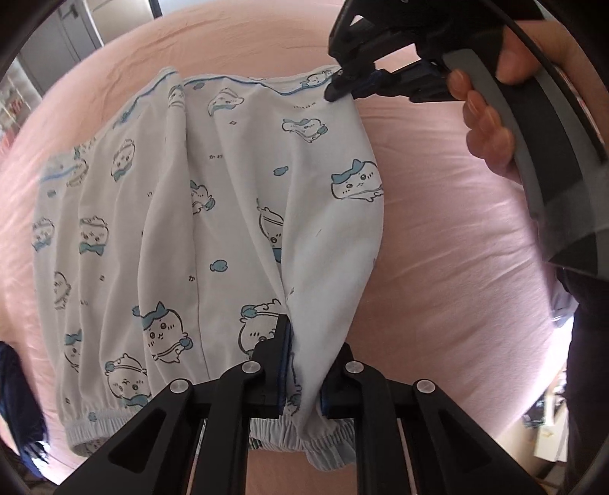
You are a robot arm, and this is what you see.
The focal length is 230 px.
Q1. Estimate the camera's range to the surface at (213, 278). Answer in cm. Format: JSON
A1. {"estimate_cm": 13.5}

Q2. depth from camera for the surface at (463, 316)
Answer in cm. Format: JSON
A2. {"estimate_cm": 13.3}

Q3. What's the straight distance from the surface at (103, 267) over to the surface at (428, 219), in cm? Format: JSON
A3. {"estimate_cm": 25.0}

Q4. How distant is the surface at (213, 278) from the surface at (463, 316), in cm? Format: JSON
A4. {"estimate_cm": 17.0}

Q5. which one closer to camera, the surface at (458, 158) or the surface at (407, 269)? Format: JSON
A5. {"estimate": "surface at (407, 269)"}

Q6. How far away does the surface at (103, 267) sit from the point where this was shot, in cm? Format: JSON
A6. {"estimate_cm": 13.4}

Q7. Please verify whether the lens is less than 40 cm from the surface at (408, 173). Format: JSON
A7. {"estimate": true}

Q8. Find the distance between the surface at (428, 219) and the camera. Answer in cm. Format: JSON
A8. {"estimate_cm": 14.9}

